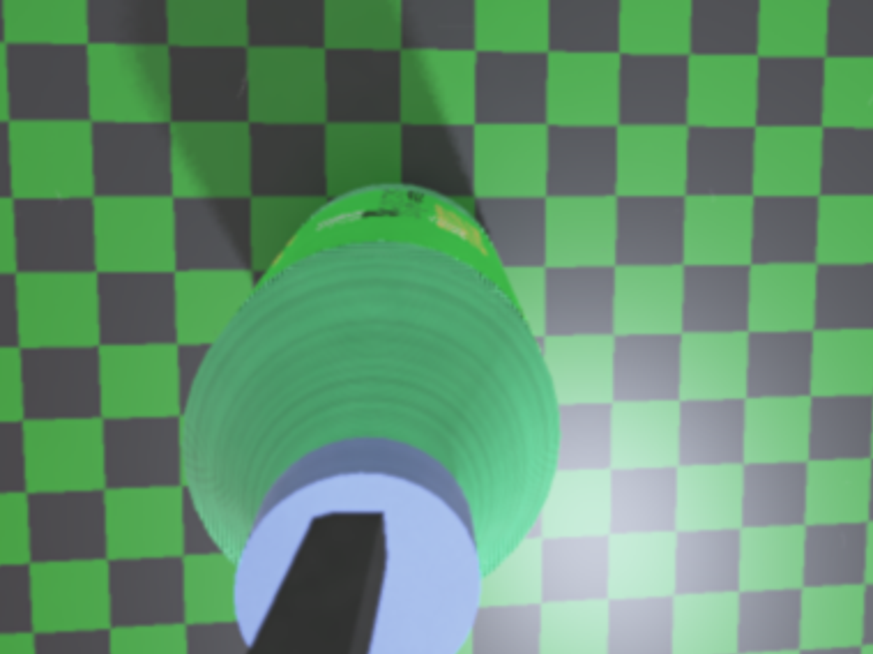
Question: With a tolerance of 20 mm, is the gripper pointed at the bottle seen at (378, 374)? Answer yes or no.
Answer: No.

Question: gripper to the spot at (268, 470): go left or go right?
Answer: Left.

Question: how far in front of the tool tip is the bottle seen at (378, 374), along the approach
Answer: Roughly 46 mm.

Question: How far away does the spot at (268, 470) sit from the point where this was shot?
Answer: Roughly 147 mm.

